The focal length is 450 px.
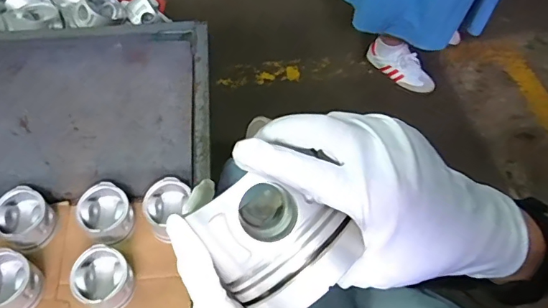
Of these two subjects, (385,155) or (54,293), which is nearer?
(385,155)

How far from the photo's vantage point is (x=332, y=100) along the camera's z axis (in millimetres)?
1360

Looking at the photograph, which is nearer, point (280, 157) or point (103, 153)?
point (280, 157)

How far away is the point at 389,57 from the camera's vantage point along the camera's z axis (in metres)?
1.37

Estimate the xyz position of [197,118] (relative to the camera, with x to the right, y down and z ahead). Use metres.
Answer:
(-0.091, -0.043, 0.526)

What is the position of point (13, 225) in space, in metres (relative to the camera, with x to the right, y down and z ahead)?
(-0.522, 0.142, 0.869)

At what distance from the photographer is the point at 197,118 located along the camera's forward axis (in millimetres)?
526

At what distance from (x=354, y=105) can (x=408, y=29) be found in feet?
0.91

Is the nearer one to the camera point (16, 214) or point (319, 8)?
point (16, 214)

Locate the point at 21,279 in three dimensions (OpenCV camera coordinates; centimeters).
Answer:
(-45.1, 22.4, 78.2)

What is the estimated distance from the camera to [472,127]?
4.354 feet

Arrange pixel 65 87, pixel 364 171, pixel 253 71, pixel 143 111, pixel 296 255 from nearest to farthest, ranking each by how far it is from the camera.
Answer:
pixel 364 171, pixel 296 255, pixel 65 87, pixel 143 111, pixel 253 71

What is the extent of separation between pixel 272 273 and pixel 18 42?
1.654ft

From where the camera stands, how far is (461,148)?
1.29 m

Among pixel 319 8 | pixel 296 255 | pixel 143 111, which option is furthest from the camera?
pixel 319 8

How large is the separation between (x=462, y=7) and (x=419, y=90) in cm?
28.9

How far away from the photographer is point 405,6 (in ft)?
3.71

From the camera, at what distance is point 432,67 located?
4.588 ft

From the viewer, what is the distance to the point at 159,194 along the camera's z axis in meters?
0.92

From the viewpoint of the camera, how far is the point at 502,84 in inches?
55.76

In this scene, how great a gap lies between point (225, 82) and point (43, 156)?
667mm

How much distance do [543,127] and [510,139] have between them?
0.11 m

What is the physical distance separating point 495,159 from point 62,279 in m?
1.12
